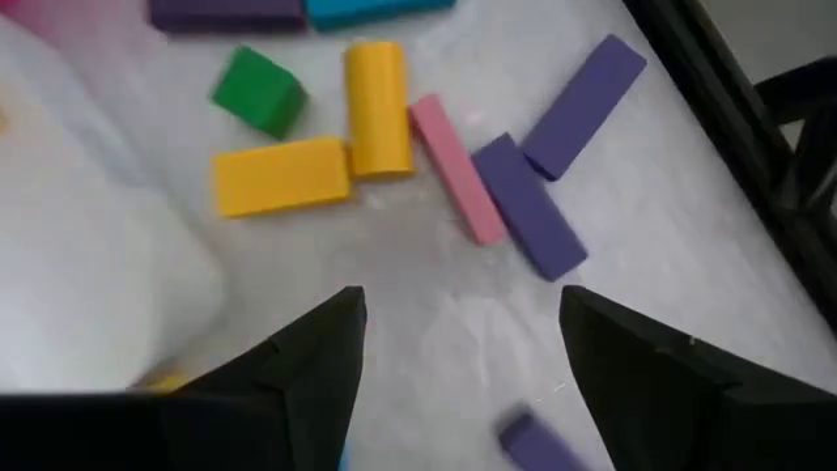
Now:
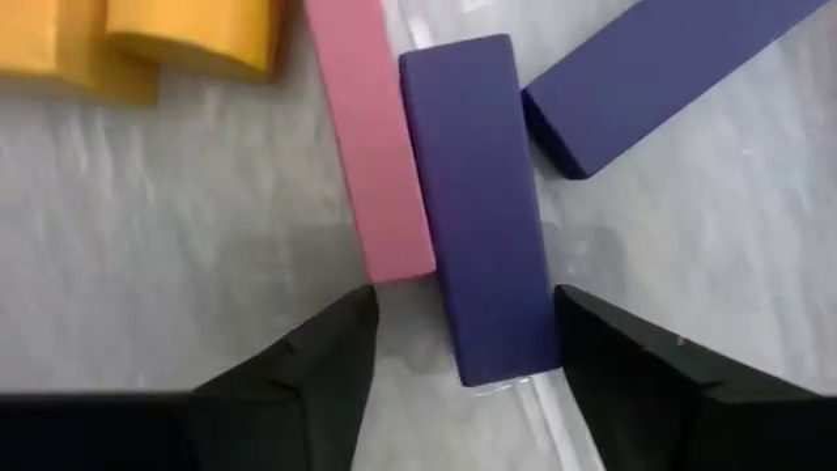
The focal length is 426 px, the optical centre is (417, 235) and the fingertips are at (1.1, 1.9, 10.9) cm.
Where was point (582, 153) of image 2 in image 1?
[552, 170]
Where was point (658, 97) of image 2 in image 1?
[579, 138]
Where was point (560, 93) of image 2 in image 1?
[537, 146]
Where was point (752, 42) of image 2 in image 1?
[613, 99]
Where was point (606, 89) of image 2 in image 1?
[555, 140]
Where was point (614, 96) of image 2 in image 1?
[559, 142]
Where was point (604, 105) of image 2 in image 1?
[556, 147]
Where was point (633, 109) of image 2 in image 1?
[569, 146]
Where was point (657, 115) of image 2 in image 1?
[580, 146]
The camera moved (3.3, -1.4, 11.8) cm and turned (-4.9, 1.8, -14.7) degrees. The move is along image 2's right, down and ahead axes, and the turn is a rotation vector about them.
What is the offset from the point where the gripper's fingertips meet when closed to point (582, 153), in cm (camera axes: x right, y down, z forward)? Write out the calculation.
Same point in image 1: (552, 170)
Lens distortion: small
Without the rotation = (552, 170) rotated by (4.9, -1.8, 14.7) degrees = (556, 168)
Disparity in x = 556 - 582 = -26 px
Pixels from centre = 556 - 417 = 139 px
Depth = (focal length * move right - pixels from centre * move ahead) / disparity = (426 * 3.3 - 139 * 11.8) / (-26) = (1405.8 - 1640.2) / (-26) = -234.4 / (-26) = 9.0 cm
Right of the camera = (x - centre x) * depth / focal length = (582 - 417) * 9.0 / 426 = 3.5 cm
Down from the camera = (y - centre y) * depth / focal length = (153 - 235) * 9.0 / 426 = -1.7 cm
From the fingertips = (right, down, depth) - fingertips = (3.5, -1.7, 9.0) - (1.1, 1.9, 10.9) = (2.4, -3.6, -1.9) cm
Between the fingers? no
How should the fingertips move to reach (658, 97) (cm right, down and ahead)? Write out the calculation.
Same point in image 1: (579, 138)
Lens distortion: small
Without the rotation = (579, 138) rotated by (4.9, -1.8, 14.7) degrees = (591, 144)
Disparity in x = 591 - 658 = -67 px
Pixels from centre = 591 - 417 = 174 px
Depth = (focal length * move right - pixels from centre * move ahead) / disparity = (426 * 3.3 - 174 * 11.8) / (-67) = (1405.8 - 2053.2) / (-67) = -647.4 / (-67) = 9.7 cm
Right of the camera = (x - centre x) * depth / focal length = (658 - 417) * 9.7 / 426 = 5.5 cm
Down from the camera = (y - centre y) * depth / focal length = (97 - 235) * 9.7 / 426 = -3.1 cm
From the fingertips = (right, down, depth) - fingertips = (5.5, -3.1, 9.7) - (1.1, 1.9, 10.9) = (4.4, -5.0, -1.2) cm
Between the fingers? no
